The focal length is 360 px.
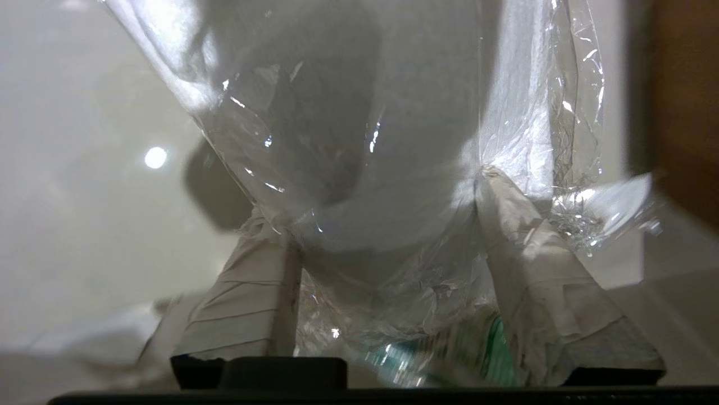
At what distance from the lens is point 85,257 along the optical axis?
402 millimetres

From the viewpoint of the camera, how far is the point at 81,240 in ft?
1.28

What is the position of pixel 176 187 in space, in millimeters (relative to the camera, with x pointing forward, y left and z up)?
(348, 179, 19)

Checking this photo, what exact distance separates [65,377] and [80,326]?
13.1cm

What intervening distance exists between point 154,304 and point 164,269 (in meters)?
0.06

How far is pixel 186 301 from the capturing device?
0.42 meters

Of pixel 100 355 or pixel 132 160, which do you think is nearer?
pixel 132 160

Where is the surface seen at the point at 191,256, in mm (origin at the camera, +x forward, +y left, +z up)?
(393, 185, -54)

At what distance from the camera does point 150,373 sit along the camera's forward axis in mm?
503

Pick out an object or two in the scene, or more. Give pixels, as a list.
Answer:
- slippers [393, 141]

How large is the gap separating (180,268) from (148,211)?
0.07 m

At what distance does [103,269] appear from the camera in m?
0.41

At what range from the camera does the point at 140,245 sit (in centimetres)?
38.9

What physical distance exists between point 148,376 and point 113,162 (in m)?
0.33

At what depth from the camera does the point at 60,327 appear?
0.46 meters

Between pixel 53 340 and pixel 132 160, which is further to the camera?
pixel 53 340

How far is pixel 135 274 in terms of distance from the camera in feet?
1.34
